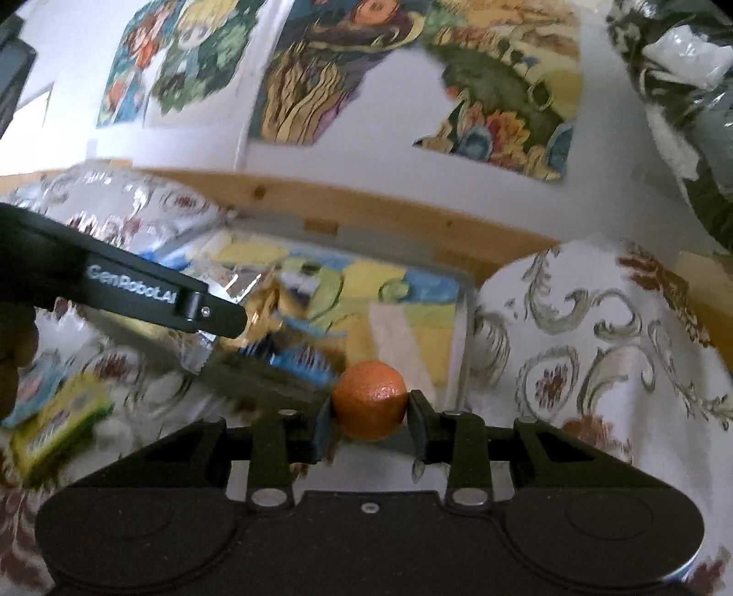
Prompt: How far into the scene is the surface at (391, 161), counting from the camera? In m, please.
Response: 0.493

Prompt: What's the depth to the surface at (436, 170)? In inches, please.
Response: 19.0

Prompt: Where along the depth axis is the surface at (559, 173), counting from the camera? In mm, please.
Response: 438

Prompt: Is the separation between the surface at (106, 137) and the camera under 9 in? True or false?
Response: false

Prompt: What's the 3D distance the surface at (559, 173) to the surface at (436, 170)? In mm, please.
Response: 196

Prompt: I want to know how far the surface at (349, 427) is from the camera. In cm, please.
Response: 13.2

